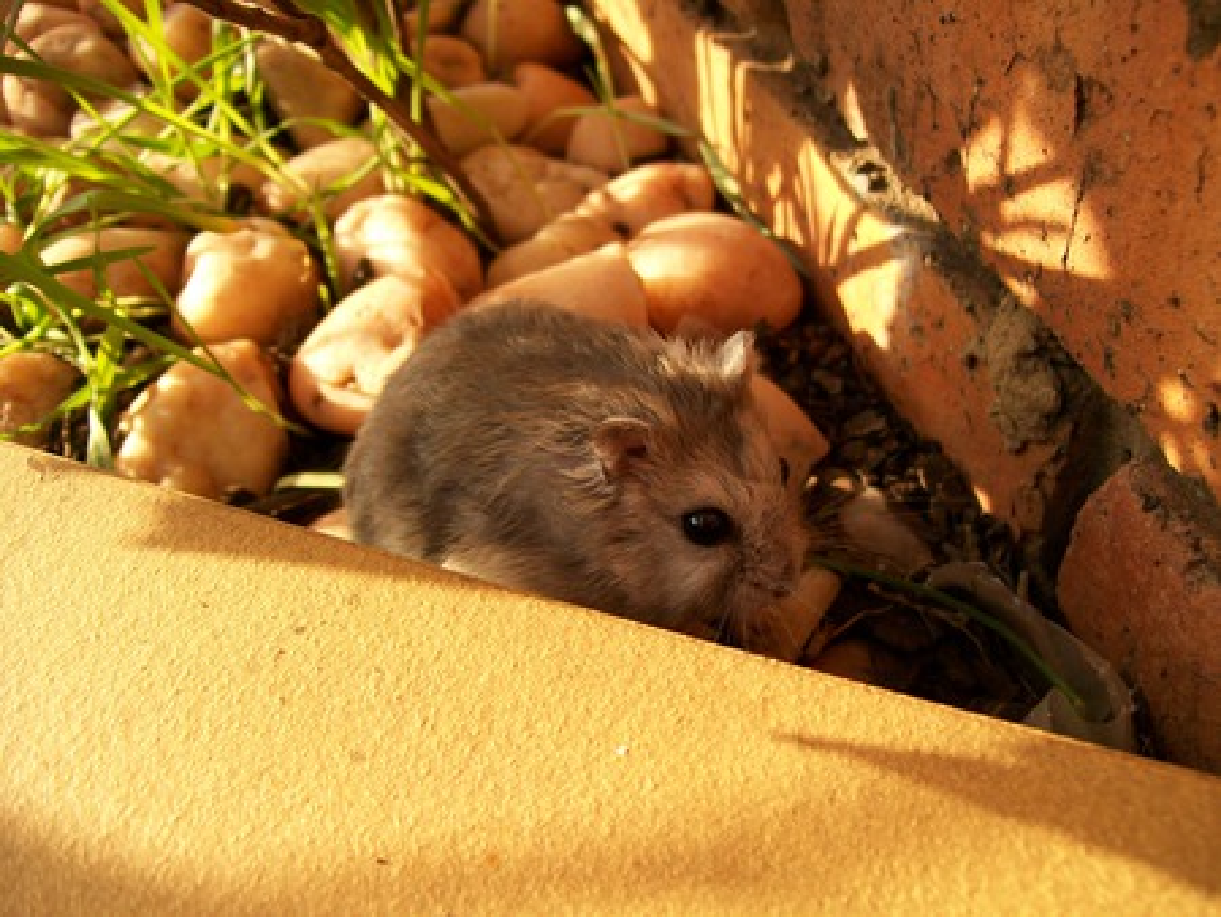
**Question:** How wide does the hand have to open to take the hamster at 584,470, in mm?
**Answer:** 50 mm

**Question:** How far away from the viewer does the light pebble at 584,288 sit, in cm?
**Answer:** I'd estimate 36.4 cm.

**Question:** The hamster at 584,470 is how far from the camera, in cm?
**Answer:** The hamster at 584,470 sits about 32.8 cm away.

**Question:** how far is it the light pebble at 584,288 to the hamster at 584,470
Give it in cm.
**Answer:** The distance is about 5.1 cm.

